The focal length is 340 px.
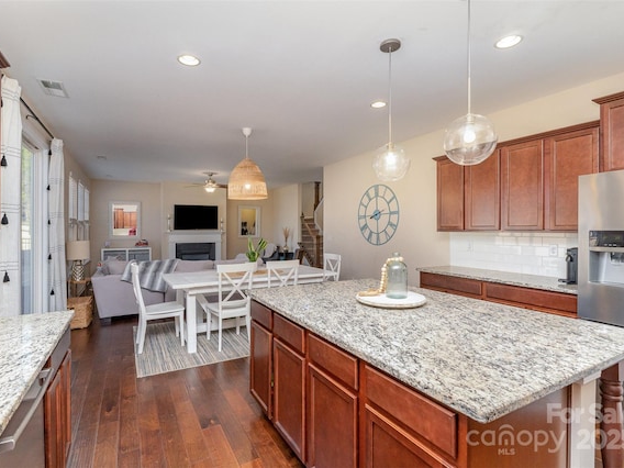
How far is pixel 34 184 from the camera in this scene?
3.78 metres

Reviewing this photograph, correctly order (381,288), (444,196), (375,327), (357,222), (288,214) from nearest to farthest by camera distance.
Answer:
(375,327) → (381,288) → (444,196) → (357,222) → (288,214)

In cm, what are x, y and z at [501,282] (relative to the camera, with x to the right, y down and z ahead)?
(172, 44, 312)

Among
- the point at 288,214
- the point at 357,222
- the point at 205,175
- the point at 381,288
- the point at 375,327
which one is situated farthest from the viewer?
the point at 288,214

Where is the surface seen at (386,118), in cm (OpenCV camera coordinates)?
(83, -130, 385)

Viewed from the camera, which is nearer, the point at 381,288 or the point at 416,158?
the point at 381,288

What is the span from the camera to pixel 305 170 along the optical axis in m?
7.31

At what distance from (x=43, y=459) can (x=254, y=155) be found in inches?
191

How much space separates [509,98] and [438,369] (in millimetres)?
3179

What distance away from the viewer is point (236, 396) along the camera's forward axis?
9.31ft

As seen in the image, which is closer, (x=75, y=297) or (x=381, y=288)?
(x=381, y=288)

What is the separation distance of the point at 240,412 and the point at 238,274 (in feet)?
5.98

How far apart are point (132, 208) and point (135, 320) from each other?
193 inches

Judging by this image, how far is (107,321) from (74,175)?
264 centimetres

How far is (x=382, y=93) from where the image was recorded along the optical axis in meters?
3.15

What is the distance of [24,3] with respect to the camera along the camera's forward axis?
1.86 meters

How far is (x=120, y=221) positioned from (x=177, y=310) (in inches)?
244

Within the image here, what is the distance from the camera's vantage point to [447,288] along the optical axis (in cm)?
367

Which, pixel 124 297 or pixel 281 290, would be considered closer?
pixel 281 290

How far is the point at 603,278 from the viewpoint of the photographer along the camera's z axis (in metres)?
2.51

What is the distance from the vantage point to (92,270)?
26.5ft

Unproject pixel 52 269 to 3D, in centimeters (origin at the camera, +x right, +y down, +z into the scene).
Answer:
(-289, 40, 378)

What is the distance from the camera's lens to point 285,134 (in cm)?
444
